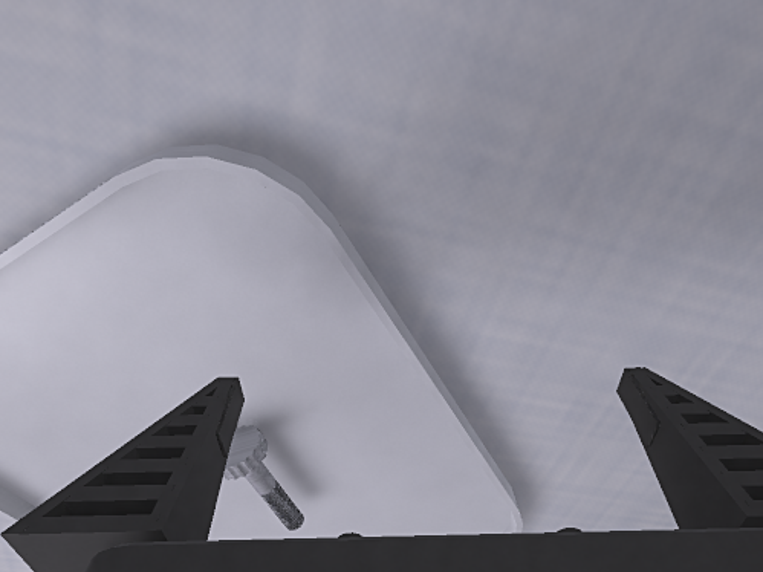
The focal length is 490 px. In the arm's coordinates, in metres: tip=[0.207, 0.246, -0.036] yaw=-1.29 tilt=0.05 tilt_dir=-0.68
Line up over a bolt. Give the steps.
Bolt: at (262, 481)
Where the gripper would land: (417, 308)
Offset right in the picture ≈ -0.056 m
Offset up in the picture ≈ -0.059 m
Picture right, in the arm's axes = (cos(yaw), sin(yaw)) = (cos(-1.29), sin(-1.29)) = (0.277, -0.961)
Picture up, in the arm's axes = (-sin(yaw), cos(yaw)) = (0.961, 0.277)
Move = offset right × picture right + offset up × picture up = -0.056 × (0.277, -0.961) + (-0.059) × (0.961, 0.277) = (-0.072, 0.037) m
Target = tip + move = (0.207, 0.246) + (-0.072, 0.037) = (0.135, 0.283) m
Distance to move = √((-0.072)² + 0.037²) = 0.081 m
Lined up before moving (within 0.02 m)? 0.081 ≥ 0.02, so no
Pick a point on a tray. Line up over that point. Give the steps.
Tray: at (184, 323)
Where the gripper would land: (417, 308)
Offset right in the picture ≈ -0.072 m
Offset up in the picture ≈ 0.001 m
Picture right, in the arm's axes = (cos(yaw), sin(yaw)) = (cos(-1.29), sin(-1.29)) = (0.277, -0.961)
Picture up, in the arm's axes = (-sin(yaw), cos(yaw)) = (0.961, 0.277)
Move = offset right × picture right + offset up × picture up = -0.072 × (0.277, -0.961) + 0.001 × (0.961, 0.277) = (-0.019, 0.069) m
Target = tip + move = (0.207, 0.246) + (-0.019, 0.069) = (0.188, 0.315) m
Distance to move = √((-0.019)² + 0.069²) = 0.072 m
Lined up before moving (within 0.02 m)? 0.072 ≥ 0.02, so no
